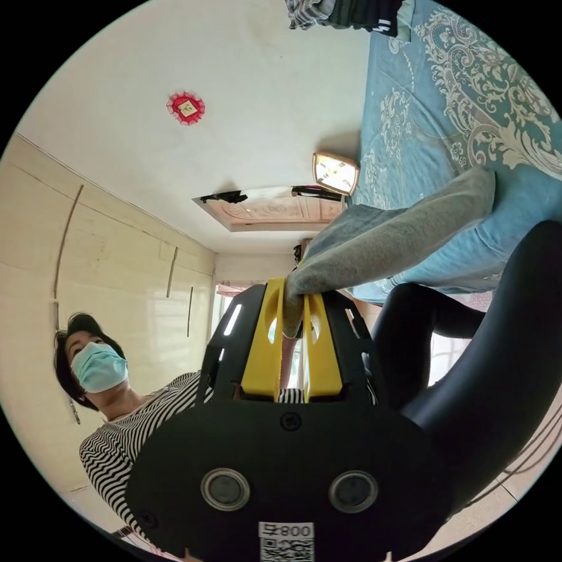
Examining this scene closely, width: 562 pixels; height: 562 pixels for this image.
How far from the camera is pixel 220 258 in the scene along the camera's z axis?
454.3 cm

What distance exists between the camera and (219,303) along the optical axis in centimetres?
451.2

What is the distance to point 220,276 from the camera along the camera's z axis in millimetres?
4487

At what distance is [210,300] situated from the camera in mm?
4550

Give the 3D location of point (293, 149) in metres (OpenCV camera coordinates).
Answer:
(0.092, -1.207, 1.371)

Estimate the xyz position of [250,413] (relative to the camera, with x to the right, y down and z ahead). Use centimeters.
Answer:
(-1.0, 4.1, 4.6)

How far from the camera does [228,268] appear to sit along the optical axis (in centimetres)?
442.8

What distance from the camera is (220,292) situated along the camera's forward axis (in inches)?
175.48

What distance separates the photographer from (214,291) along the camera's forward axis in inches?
179.28

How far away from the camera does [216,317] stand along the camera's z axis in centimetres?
446.1

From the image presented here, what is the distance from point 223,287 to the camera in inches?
174.46
